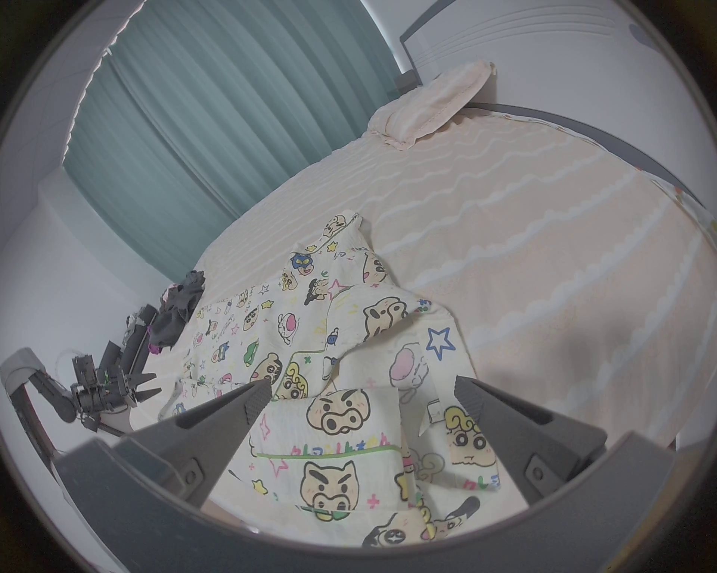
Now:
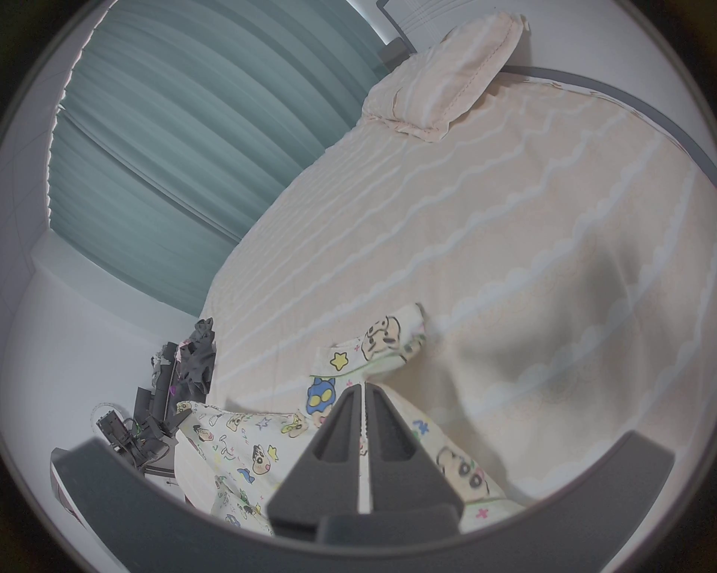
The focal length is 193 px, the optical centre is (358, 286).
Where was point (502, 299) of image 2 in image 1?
[403, 213]
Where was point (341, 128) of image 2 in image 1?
[348, 135]
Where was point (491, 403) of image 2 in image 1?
[387, 252]
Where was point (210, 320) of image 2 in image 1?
[201, 272]
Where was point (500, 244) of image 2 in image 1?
[411, 193]
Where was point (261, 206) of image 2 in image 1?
[264, 189]
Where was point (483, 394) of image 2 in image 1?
[384, 249]
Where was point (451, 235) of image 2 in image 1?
[388, 192]
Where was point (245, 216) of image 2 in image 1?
[248, 197]
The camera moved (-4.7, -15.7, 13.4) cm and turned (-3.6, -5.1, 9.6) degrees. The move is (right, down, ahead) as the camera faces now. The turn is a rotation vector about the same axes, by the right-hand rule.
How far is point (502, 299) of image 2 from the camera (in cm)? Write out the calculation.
Match in image 1: (403, 213)
Lens distortion: too large to triangulate
Depth by eye: about 14.1 cm
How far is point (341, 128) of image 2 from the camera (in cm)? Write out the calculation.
Match in image 1: (348, 135)
Lens distortion: too large to triangulate
Depth by eye: about 100.2 cm
